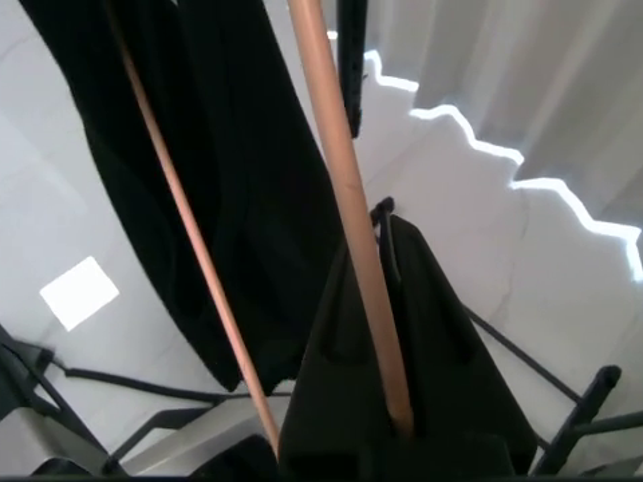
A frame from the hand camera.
Does the camera see the surface at (39, 50) from a shorter distance than the surface at (102, 252)?
(A) Yes (B) No
(B) No
What's the extra depth of the surface at (16, 154) beyond the surface at (622, 168)?
(A) 28 centimetres (B) 49 centimetres
(A) 28 centimetres
Distance of the surface at (169, 383) from camera < 43 centimetres?
(A) No (B) Yes
(A) No
